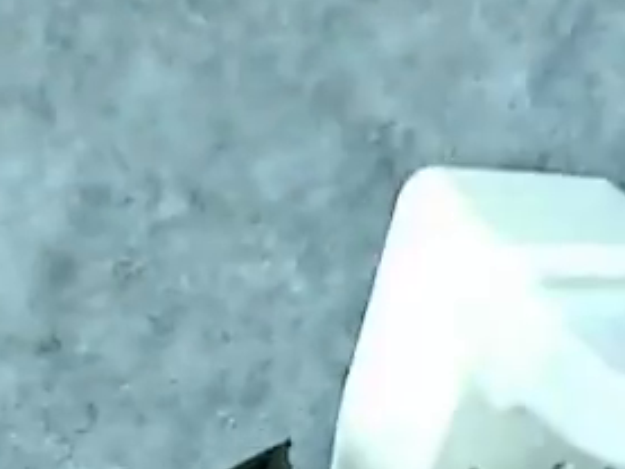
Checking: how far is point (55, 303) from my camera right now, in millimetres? 128 millimetres
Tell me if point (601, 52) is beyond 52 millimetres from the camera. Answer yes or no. yes
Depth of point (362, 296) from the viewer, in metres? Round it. 0.13 metres
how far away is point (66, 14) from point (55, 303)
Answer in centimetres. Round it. 4 centimetres
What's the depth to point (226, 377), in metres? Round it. 0.13 metres
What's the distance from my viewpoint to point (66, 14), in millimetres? 113 millimetres
